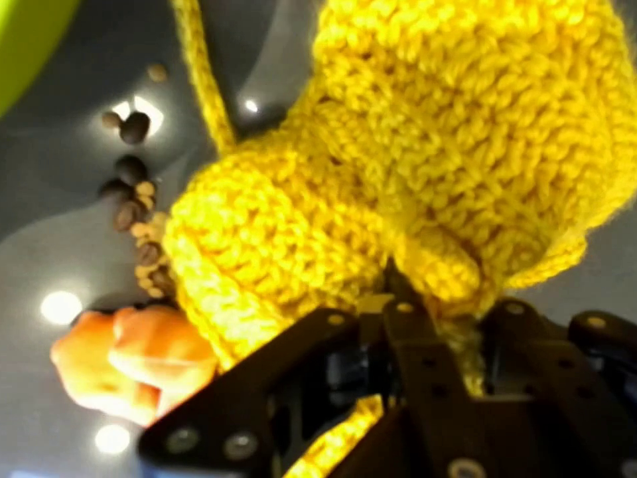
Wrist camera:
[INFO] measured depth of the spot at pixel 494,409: 0.09 m
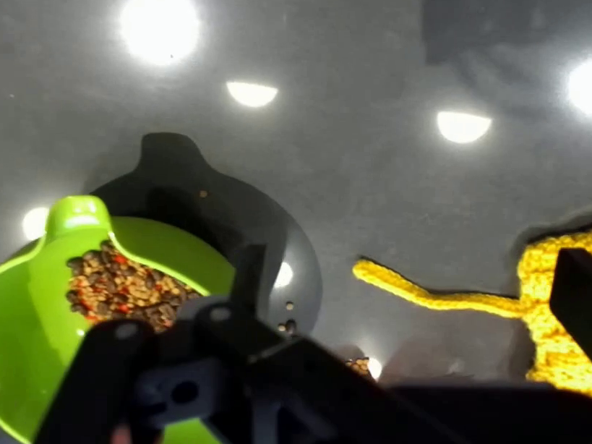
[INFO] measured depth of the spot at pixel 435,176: 0.35 m
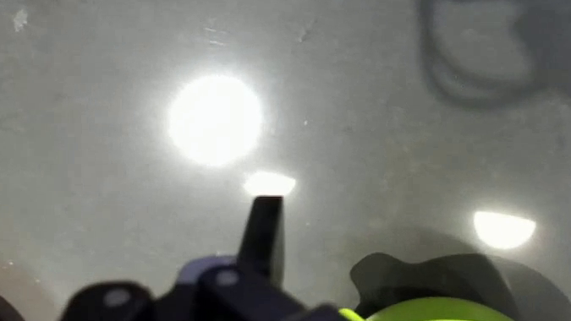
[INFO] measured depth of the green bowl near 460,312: 0.41 m
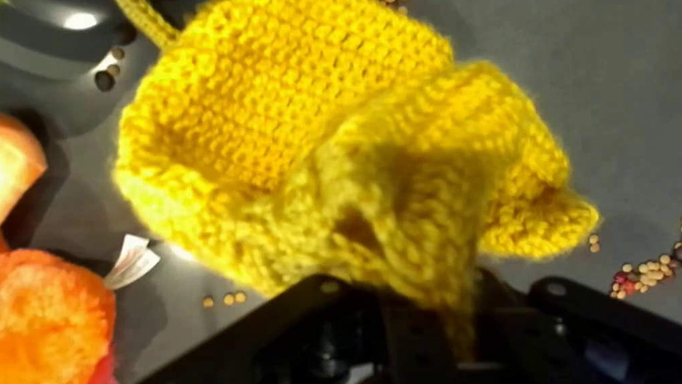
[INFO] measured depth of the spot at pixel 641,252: 0.32 m
